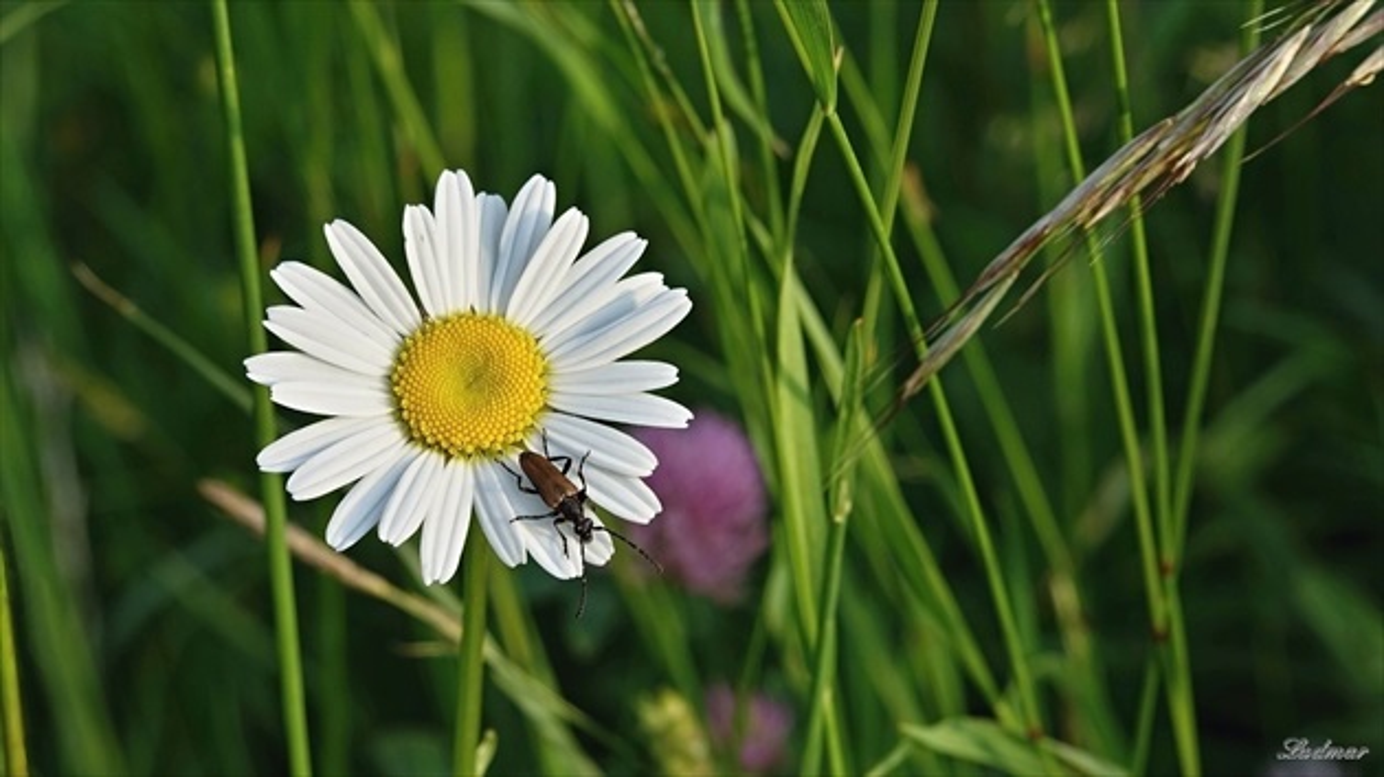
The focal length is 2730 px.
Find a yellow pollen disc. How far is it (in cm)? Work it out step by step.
Position in the image: (469, 385)
Edge pixels: (394, 389), (545, 380)
Apparent size = sqrt((545 - 394)**2 + (389 - 380)**2) = 151 px
Actual size ~ 1.4 cm
Distance = focal length * actual size / apparent size = 2730 * 1.4 / 151 = 25.3 cm
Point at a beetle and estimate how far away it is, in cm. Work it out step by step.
Position in the image: (565, 503)
Edge pixels: (526, 451), (660, 573)
Apparent size = sqrt((660 - 526)**2 + (573 - 451)**2) = 181 px
Actual size ~ 1.7 cm
Distance = focal length * actual size / apparent size = 2730 * 1.7 / 181 = 25.6 cm
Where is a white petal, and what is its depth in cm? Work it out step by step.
Position in the image: (622, 334)
Edge pixels: (554, 367), (690, 301)
Apparent size = sqrt((690 - 554)**2 + (367 - 301)**2) = 151 px
Actual size ~ 1.4 cm
Distance = focal length * actual size / apparent size = 2730 * 1.4 / 151 = 25.3 cm
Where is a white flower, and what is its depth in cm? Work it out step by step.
Position in the image: (471, 378)
Edge pixels: (260, 453), (690, 308)
Apparent size = sqrt((690 - 260)**2 + (453 - 308)**2) = 454 px
Actual size ~ 4.2 cm
Distance = focal length * actual size / apparent size = 2730 * 4.2 / 454 = 25.3 cm
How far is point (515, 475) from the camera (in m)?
0.252
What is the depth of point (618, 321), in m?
0.256
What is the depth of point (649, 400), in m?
0.250
